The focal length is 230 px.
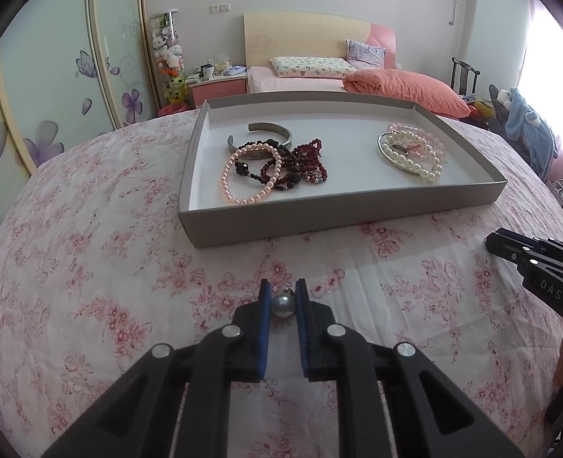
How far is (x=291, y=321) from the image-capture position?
0.117 m

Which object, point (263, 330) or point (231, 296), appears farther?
point (231, 296)

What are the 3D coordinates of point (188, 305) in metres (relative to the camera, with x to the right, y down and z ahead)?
(-0.054, 0.044, 0.121)

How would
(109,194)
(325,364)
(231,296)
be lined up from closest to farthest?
(325,364) → (231,296) → (109,194)

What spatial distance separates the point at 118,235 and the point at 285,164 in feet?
0.504

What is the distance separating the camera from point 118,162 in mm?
226

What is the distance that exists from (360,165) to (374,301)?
0.441 feet

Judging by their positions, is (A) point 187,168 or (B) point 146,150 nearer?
(A) point 187,168

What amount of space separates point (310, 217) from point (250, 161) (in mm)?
97

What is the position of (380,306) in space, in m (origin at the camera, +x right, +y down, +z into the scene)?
(0.058, 0.045, 0.120)

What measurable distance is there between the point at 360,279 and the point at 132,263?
15.4 centimetres

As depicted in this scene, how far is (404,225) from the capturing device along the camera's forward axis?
16.0 cm

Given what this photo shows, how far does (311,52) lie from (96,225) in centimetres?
219.3

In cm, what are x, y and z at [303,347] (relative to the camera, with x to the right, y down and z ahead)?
(0.8, 4.2, 7.4)

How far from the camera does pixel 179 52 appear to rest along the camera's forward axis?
1.345 metres

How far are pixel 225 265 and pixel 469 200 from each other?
0.223 m

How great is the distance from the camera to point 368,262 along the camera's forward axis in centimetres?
14.0

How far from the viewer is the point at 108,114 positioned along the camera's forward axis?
97.3cm

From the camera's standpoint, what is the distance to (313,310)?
0.297 ft

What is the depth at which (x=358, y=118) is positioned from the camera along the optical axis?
27.9 centimetres

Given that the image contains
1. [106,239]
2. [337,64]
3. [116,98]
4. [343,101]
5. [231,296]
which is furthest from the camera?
[337,64]

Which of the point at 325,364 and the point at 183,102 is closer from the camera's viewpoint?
the point at 325,364

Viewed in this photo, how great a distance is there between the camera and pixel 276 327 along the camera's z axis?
11.4 centimetres
